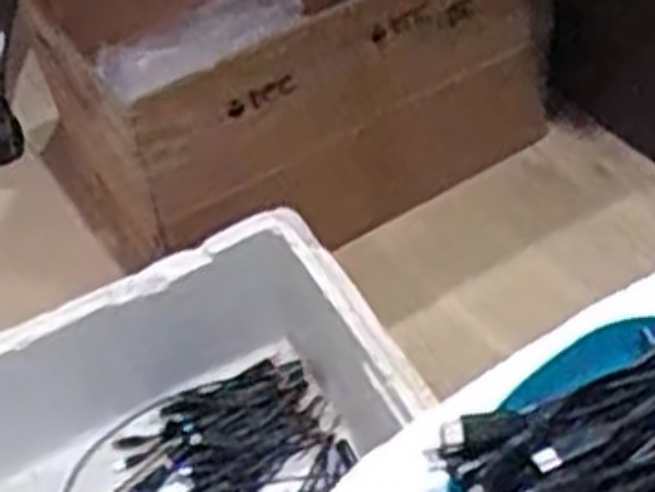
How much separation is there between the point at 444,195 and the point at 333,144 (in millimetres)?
173

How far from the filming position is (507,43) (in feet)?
3.79

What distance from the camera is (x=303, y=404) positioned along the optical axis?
105.2 cm

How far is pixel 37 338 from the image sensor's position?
3.182 feet

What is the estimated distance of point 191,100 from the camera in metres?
1.00

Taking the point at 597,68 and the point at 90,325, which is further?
the point at 597,68

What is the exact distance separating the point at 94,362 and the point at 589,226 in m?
0.52

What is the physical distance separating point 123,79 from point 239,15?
0.419 feet

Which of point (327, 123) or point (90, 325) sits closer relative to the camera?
point (90, 325)

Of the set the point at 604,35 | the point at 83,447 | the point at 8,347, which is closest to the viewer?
the point at 8,347

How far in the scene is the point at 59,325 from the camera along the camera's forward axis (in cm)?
97.8

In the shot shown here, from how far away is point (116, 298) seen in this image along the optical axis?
99.4 cm

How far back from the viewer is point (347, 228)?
1.21 metres

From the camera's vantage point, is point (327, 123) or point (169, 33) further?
point (169, 33)

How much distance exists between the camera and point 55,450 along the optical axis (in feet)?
3.45

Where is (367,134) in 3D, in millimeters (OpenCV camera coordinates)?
(38, -103, 1134)

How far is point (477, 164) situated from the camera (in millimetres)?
1234

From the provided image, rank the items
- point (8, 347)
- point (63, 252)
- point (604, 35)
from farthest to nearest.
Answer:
point (63, 252), point (604, 35), point (8, 347)

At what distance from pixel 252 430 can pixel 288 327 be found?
101mm

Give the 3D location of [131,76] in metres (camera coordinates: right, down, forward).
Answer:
(-0.187, -0.162, 1.158)

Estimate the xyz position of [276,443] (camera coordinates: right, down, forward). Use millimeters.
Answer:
(-43, 165, 1029)

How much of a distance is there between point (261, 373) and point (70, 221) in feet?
1.25

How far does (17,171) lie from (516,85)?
0.56 metres
